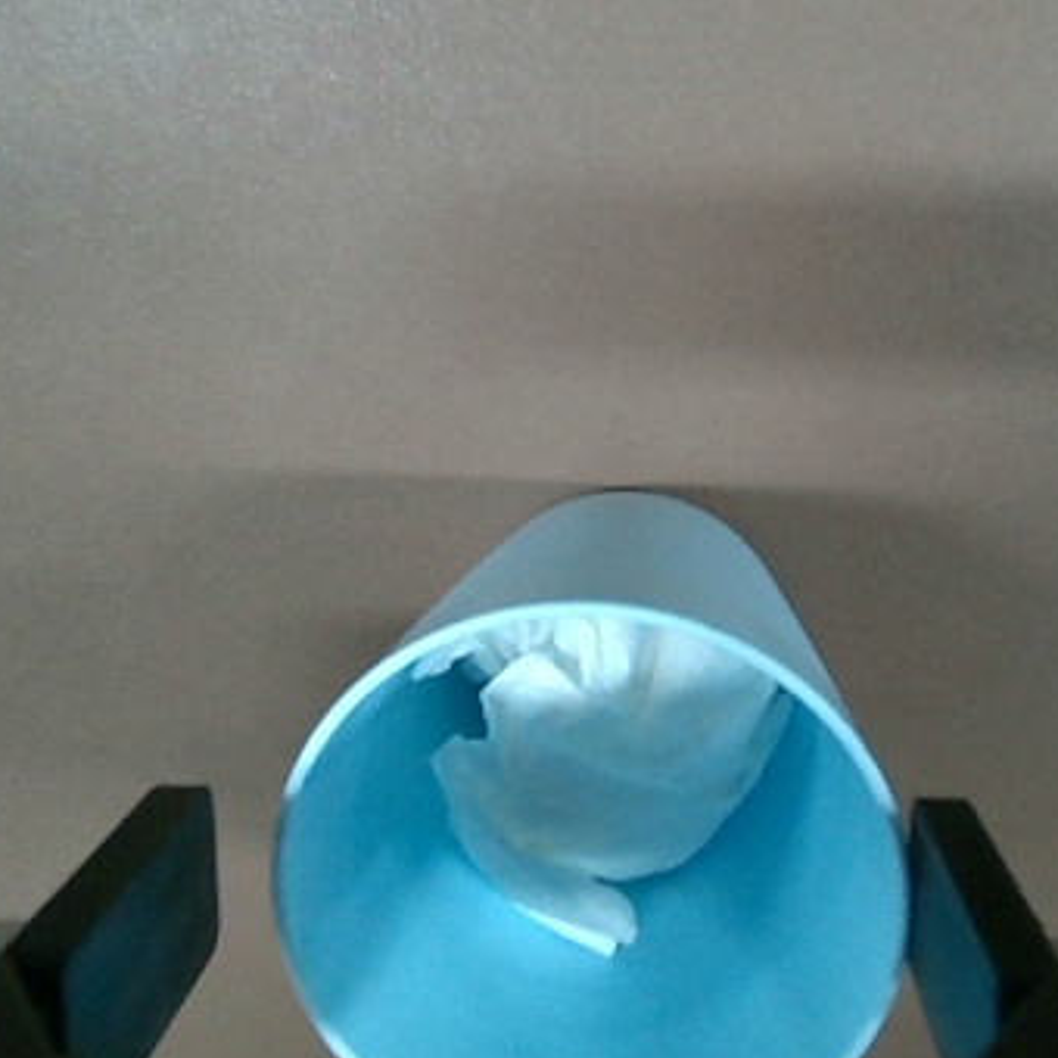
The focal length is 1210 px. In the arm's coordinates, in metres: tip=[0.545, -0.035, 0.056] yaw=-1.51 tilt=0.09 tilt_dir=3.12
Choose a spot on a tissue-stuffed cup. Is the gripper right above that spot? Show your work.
Tissue-stuffed cup: pixel (595, 863)
Spot straight below the gripper: (574, 769)
Error right in the picture ≈ 0.003 m
Error up in the picture ≈ -0.015 m
Picture right, in the arm's axes = (cos(yaw), sin(yaw)) = (cos(-1.51), sin(-1.51)) = (0.061, -0.998)
Picture up, in the arm's axes = (-sin(yaw), cos(yaw)) = (0.998, 0.061)
Move = error right × picture right + error up × picture up = 0.003 × (0.061, -0.998) + (-0.015) × (0.998, 0.061) = (-0.015, -0.004) m
New position = tip + move = (0.545, -0.035) + (-0.015, -0.004) = (0.530, -0.039) m
Distance to move = √((-0.015)² + (-0.004)²) = 0.016 m
Lined up (within 0.02 m)? 0.016 < 0.02, so yes
